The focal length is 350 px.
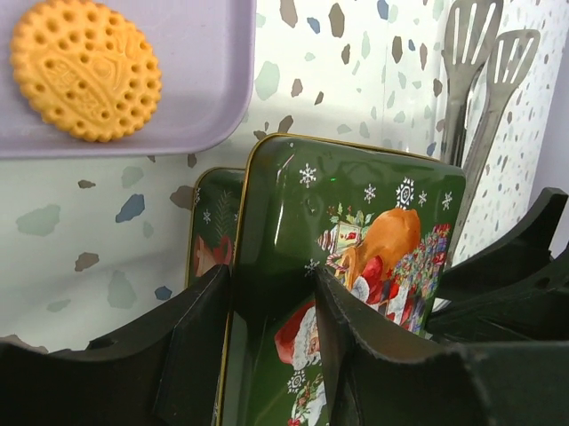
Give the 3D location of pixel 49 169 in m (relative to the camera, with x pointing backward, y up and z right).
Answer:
(-0.132, 0.018, -0.093)

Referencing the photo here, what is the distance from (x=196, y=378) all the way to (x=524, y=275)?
268mm

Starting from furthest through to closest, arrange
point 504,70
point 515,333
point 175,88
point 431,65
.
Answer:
1. point 504,70
2. point 431,65
3. point 515,333
4. point 175,88

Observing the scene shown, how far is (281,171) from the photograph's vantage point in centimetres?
12.4

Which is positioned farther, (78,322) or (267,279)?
(78,322)

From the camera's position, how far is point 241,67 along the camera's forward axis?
166 mm

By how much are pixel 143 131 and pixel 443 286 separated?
0.252 m

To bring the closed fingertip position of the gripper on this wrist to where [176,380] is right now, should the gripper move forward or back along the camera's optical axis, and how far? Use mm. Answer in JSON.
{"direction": "back", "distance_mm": 74}

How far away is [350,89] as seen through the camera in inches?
9.30

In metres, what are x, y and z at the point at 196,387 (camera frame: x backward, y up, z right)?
(-0.091, -0.045, -0.025)

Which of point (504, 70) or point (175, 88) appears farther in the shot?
point (504, 70)

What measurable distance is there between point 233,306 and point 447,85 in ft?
0.936

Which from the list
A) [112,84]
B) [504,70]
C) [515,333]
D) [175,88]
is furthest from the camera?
[504,70]

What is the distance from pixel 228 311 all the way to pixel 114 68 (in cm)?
10.1

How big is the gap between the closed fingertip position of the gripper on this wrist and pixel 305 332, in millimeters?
31

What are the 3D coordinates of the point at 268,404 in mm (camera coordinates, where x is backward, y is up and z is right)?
(-148, -81, -9)

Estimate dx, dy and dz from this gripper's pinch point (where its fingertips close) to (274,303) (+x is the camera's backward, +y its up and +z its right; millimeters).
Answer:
(13, -10, 2)

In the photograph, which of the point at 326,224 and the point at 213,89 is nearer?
the point at 326,224

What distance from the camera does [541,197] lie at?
0.256m

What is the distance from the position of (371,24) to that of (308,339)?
20.8 centimetres

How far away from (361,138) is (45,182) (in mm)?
199

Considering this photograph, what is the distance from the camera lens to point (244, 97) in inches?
6.54

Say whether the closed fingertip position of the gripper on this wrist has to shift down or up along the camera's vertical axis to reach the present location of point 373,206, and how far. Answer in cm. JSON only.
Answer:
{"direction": "up", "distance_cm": 2.9}

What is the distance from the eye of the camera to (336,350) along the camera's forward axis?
82 millimetres

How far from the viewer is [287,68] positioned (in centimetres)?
19.6

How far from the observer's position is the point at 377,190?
0.531 feet

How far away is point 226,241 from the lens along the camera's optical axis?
5.88 inches
